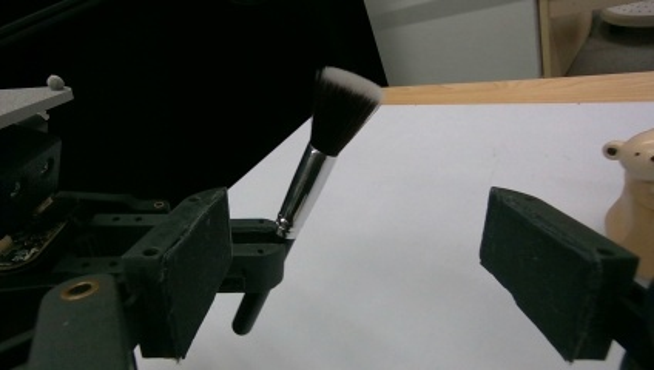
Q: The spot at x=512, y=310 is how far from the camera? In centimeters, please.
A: Around 22.1 cm.
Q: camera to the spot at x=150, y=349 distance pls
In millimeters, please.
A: It's about 67 mm away.
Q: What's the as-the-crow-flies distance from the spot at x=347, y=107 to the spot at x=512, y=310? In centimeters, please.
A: Somewhere around 18.9 cm.
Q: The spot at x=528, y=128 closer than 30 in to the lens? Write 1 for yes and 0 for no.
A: 1
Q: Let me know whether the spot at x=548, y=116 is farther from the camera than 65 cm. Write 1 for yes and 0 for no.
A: 0
